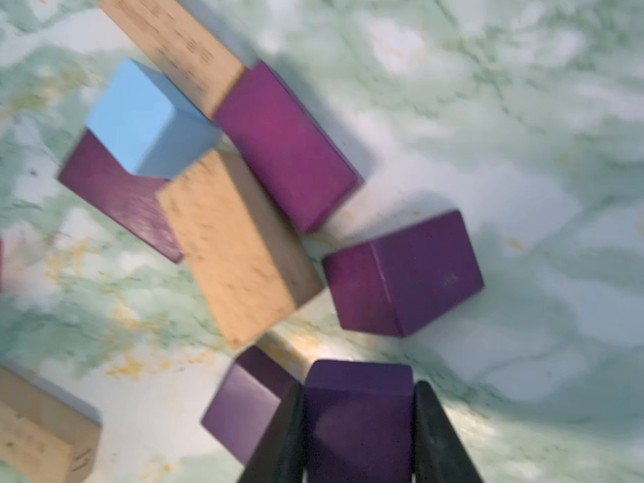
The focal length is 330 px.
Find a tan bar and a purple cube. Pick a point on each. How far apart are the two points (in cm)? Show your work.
Tan bar: at (254, 273), depth ≈ 11.3 cm
Purple cube: at (403, 277), depth ≈ 10.7 cm
Gap across the image ≈ 4.9 cm
Depth gap = 11.3 - 10.7 = 0.6 cm
Distance = sqrt(gap across the image^2 + depth gap^2) = sqrt(4.9^2 + 0.6^2) = 4.9 cm
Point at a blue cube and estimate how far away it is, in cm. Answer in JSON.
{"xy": [145, 121], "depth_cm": 12.1}
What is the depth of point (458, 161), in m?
0.13
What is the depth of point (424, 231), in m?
0.11
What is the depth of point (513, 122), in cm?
12.3
